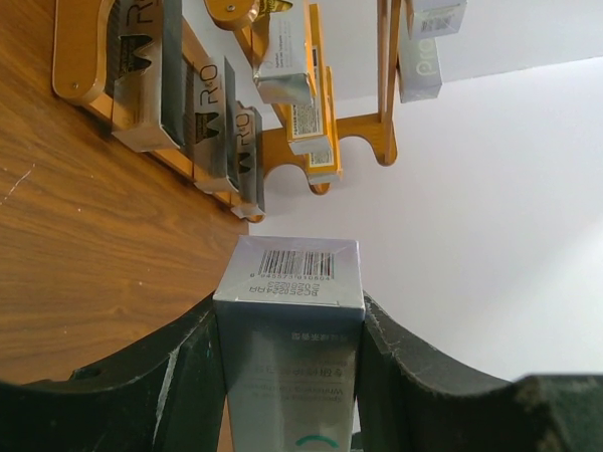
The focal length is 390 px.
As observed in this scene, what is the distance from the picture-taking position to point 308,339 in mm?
115

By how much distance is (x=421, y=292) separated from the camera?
76.3cm

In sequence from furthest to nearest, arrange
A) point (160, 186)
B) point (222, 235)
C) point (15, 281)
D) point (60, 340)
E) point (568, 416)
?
point (222, 235) → point (160, 186) → point (60, 340) → point (15, 281) → point (568, 416)

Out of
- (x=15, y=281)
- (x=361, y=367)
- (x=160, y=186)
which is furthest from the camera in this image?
(x=160, y=186)

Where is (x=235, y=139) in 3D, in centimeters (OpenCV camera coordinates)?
(-9.1, -12.0, 54.8)

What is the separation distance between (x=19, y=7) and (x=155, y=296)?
0.919 feet

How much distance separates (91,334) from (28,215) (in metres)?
0.111

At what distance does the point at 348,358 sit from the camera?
0.384ft

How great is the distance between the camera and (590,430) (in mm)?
30

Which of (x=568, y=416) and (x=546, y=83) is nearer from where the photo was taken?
(x=568, y=416)

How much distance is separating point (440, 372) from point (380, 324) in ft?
0.104

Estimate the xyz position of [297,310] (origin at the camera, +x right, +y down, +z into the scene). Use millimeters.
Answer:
(-1, 24, 110)

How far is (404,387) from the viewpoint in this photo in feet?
0.211

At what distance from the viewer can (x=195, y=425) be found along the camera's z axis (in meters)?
0.095

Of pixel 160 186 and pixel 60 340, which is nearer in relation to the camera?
pixel 60 340

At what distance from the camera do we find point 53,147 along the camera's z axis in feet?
1.041

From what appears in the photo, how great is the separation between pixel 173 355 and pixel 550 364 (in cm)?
80.0

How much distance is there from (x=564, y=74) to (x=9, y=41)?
957 mm

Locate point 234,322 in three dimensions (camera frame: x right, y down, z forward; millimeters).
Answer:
(-20, 28, 115)

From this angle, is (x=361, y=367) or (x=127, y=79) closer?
(x=361, y=367)

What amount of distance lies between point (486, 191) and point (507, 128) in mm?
150

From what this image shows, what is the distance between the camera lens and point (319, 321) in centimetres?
11.1

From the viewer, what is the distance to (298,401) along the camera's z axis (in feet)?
0.418
